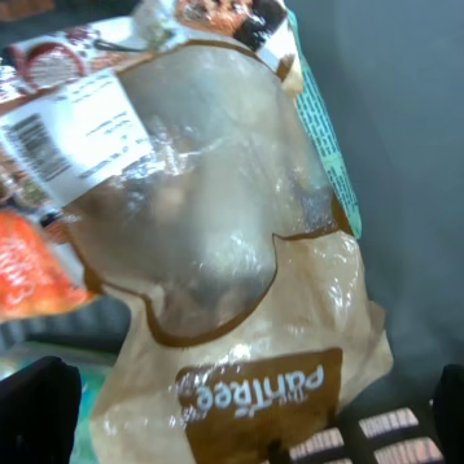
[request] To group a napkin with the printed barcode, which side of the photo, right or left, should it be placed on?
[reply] left
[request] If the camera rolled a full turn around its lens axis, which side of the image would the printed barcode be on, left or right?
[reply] left
